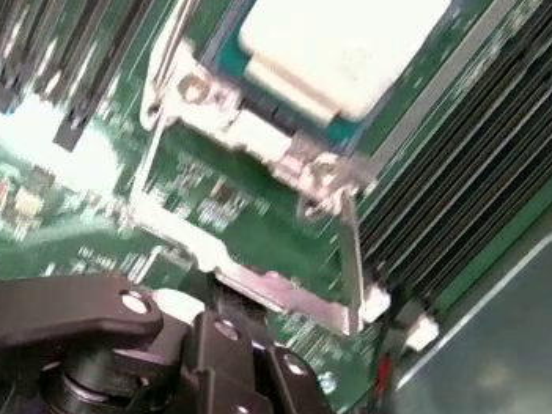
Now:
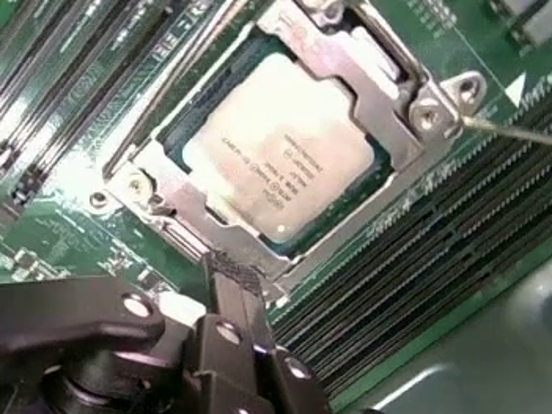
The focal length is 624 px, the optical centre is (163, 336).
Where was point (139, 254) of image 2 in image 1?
[209, 165]
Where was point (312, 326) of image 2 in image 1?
[406, 214]
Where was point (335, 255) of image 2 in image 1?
[421, 125]
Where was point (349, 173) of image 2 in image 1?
[425, 22]
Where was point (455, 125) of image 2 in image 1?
out of view
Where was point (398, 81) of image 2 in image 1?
out of view
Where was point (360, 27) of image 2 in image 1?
out of view
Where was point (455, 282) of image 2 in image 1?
out of view
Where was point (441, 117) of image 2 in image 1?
out of view
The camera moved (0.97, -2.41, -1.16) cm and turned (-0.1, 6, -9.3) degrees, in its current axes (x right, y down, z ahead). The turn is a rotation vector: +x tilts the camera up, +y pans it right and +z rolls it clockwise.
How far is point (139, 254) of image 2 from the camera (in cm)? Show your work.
In image 1: (209, 165)
Lens distortion: small
Corrected for the turn = (209, 165) rotated by (0.1, -6, 9.3) degrees = (171, 169)
Shift in y = 169 − 254 = -85 px
Pixels from centre = 169 − 336 = -167 px
Depth = (focal length × move down − pixels from centre × move ahead) ÷ shift = (624 × (-2.41) − (-167) × (-1.16)) ÷ (-85) = (-1503.84 − 193.72) ÷ (-85) = -1697.56 ÷ (-85) = 20.0 cm
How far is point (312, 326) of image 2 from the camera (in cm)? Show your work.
In image 1: (406, 214)
Lens distortion: small
Corrected for the turn = (406, 214) rotated by (0.1, -6, 9.3) degrees = (350, 251)
Shift in y = 251 − 326 = -75 px
Pixels from centre = 251 − 336 = -85 px
Depth = (focal length × move down − pixels from centre × move ahead) ÷ shift = (624 × (-2.41) − (-85) × (-1.16)) ÷ (-75) = (-1503.84 − 98.6) ÷ (-75) = -1602.44 ÷ (-75) = 21.4 cm
